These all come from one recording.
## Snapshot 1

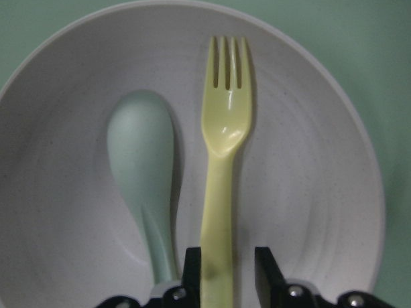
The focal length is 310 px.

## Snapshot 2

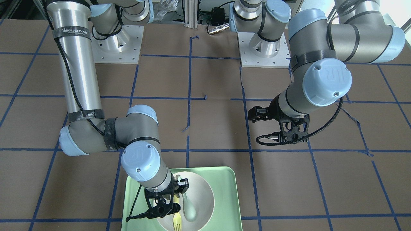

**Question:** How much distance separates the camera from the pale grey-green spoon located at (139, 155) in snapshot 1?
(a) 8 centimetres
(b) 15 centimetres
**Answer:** (b)

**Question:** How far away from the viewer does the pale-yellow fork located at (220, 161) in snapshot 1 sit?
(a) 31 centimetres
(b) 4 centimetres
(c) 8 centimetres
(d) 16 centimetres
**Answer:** (d)

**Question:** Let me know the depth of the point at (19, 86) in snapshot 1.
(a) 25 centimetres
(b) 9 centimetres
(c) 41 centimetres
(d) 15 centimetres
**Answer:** (d)

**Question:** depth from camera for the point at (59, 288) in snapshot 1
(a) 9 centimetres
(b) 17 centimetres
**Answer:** (b)

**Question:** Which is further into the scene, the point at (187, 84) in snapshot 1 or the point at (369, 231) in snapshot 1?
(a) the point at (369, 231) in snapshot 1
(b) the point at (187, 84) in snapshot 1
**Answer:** (b)

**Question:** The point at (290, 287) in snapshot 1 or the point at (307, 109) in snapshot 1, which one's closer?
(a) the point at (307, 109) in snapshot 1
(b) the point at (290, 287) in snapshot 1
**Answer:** (b)

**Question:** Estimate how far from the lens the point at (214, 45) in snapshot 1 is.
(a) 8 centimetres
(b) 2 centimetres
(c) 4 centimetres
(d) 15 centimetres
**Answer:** (d)

